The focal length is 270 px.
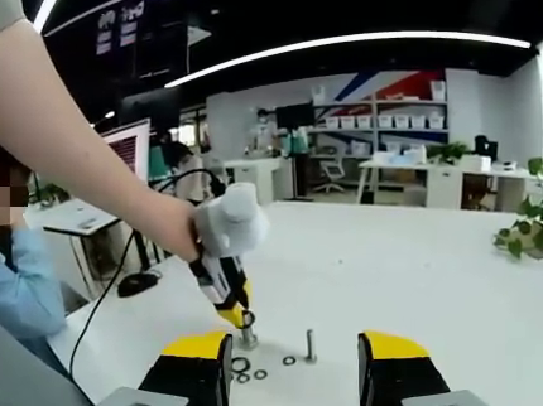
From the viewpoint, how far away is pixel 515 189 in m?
2.26

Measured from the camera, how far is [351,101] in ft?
17.66

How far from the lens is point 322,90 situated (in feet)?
18.55

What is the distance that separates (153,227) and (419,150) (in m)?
3.47

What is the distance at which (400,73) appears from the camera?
474.9 centimetres

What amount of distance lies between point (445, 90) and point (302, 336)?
5768mm

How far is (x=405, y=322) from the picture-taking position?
39.0 cm

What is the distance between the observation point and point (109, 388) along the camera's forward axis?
0.27m

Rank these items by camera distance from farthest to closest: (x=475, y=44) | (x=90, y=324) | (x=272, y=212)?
(x=475, y=44)
(x=272, y=212)
(x=90, y=324)

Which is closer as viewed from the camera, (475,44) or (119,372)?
(119,372)

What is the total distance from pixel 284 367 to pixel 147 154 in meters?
0.69

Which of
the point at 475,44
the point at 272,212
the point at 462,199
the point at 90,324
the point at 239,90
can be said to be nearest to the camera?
the point at 90,324

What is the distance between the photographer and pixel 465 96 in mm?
4054

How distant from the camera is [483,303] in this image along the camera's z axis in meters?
0.38

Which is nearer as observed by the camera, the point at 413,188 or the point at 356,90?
the point at 413,188

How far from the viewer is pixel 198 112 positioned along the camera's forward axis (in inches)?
252.40

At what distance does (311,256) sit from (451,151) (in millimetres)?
3150

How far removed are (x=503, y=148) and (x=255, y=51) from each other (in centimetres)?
529.7

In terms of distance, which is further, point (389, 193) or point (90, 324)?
point (389, 193)

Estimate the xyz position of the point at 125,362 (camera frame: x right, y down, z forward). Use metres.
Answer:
(-0.250, 0.261, 0.337)

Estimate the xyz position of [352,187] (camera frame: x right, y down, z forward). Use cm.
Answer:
(164.5, -33.0, 521.6)

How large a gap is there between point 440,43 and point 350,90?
2.41m

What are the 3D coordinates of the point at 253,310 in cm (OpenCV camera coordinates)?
(-3.7, 20.8, 48.6)
